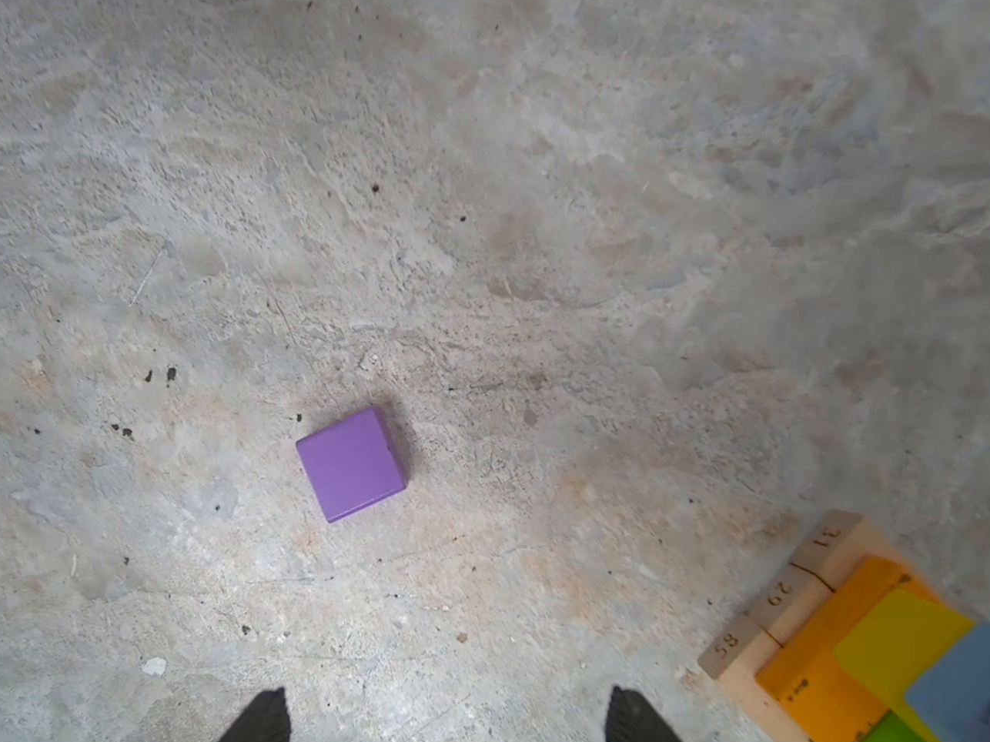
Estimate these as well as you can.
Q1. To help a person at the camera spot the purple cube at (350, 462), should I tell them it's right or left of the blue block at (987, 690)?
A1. left

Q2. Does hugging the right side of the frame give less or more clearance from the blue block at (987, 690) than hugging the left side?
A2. less

